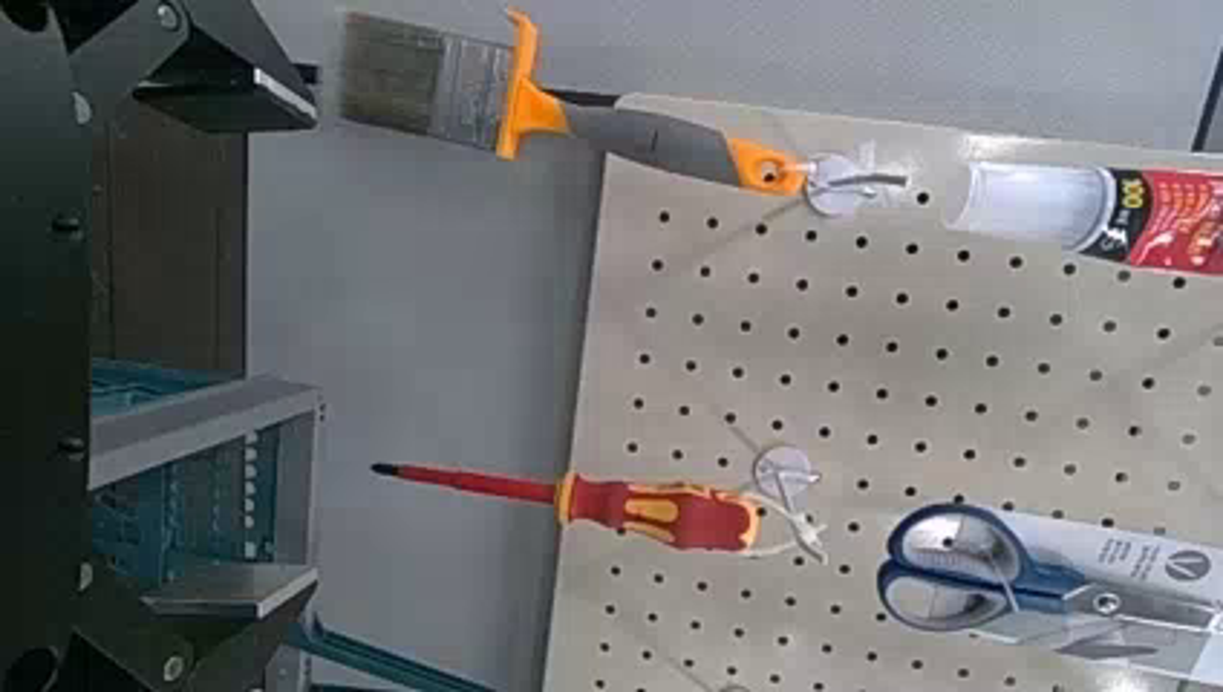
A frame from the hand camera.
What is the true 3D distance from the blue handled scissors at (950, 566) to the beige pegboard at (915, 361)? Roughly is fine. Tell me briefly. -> Roughly 12 cm.
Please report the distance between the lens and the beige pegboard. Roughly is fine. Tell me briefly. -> Estimated at 37 cm.
